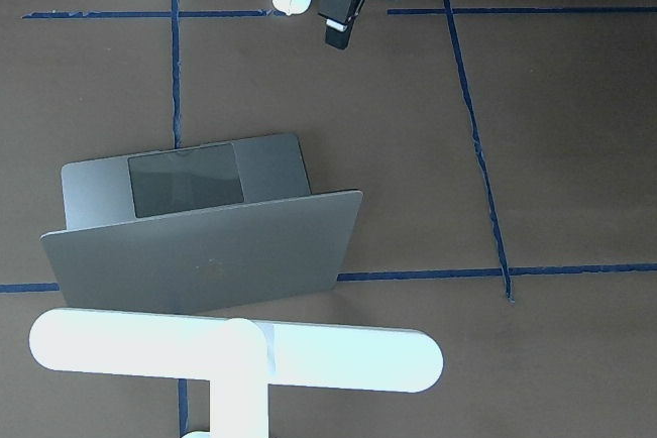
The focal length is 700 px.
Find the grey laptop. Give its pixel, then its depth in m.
(225, 226), 0.664 m
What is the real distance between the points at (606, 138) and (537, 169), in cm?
11.4
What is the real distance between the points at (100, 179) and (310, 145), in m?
0.276
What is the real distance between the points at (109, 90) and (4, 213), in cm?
21.7
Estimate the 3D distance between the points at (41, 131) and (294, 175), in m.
0.334
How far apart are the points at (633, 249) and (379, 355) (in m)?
0.588
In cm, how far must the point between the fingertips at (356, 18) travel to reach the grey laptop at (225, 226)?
23.2
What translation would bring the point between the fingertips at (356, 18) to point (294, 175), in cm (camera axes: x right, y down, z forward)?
-3.7, 14.0, 23.0
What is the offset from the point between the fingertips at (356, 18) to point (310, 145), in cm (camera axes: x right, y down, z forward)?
-1.2, 10.0, 26.2
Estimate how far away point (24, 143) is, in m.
0.902
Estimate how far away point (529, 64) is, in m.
0.990
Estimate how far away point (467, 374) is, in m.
0.806
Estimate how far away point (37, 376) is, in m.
0.780
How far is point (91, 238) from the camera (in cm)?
64.5
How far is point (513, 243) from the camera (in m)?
0.877
